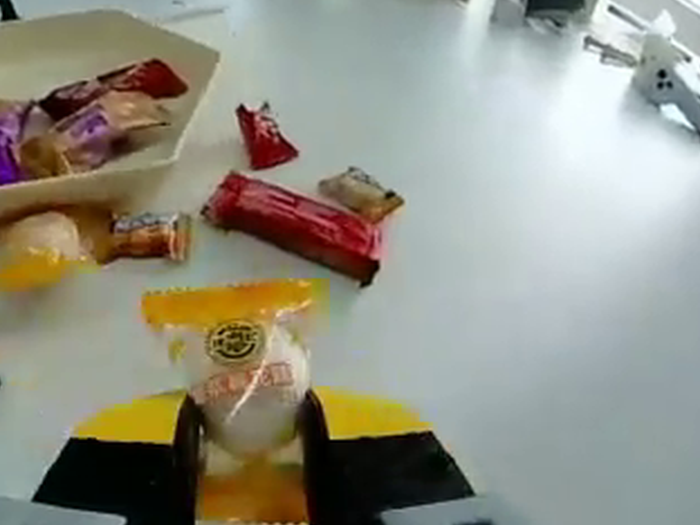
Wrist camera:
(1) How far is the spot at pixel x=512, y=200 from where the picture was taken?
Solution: About 11 inches
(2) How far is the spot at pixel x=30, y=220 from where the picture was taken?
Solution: About 6 inches
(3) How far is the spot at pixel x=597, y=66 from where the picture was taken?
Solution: About 23 inches
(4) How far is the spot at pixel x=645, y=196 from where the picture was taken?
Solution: About 14 inches
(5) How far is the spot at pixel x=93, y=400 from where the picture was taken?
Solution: About 6 inches
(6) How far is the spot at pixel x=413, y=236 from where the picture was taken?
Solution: About 10 inches
